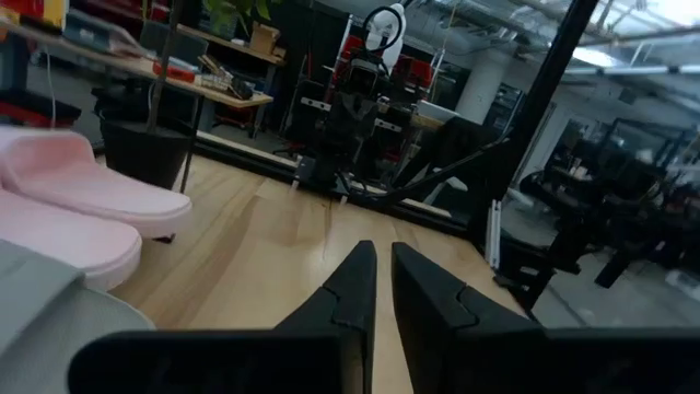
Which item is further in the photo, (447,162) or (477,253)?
(447,162)

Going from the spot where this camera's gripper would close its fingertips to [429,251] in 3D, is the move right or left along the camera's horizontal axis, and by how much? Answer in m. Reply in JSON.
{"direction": "right", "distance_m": 0.142}

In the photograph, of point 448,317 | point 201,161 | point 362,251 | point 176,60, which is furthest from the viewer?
point 176,60

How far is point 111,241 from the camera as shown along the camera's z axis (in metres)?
0.276

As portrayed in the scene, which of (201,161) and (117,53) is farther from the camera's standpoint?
(117,53)

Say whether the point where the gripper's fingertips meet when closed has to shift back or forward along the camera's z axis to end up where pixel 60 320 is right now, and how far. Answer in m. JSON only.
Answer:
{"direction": "forward", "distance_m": 0.098}

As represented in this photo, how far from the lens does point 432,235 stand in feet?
2.591

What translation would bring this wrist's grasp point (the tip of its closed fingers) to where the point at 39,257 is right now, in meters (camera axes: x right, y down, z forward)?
(-0.194, 0.015, 0.097)

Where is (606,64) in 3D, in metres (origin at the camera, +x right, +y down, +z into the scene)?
(3.190, -1.711, 4.395)

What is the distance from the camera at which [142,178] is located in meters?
0.485

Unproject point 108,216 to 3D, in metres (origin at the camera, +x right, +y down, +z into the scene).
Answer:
(-0.213, 0.014, 0.307)

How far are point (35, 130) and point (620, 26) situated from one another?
17.749 ft

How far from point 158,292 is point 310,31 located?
478.4 cm

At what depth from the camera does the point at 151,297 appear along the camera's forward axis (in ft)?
1.114

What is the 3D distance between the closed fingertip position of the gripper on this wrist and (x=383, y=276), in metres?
0.448

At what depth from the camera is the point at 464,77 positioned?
4711 millimetres

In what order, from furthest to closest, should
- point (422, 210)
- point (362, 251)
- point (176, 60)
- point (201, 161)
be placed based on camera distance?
point (176, 60), point (422, 210), point (201, 161), point (362, 251)

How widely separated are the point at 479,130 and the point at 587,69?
336.6 cm

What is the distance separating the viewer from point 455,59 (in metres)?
4.688

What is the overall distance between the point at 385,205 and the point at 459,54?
4.525 metres

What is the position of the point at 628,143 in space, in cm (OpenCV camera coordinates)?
(338.1, -69.1, 428.9)

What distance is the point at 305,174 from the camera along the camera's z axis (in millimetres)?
782

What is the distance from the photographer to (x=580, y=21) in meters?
0.665

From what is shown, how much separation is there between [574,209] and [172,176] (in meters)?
0.839

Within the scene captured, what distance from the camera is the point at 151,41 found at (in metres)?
2.471

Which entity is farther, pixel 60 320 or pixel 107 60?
pixel 107 60

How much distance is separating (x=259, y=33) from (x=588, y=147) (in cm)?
443.9
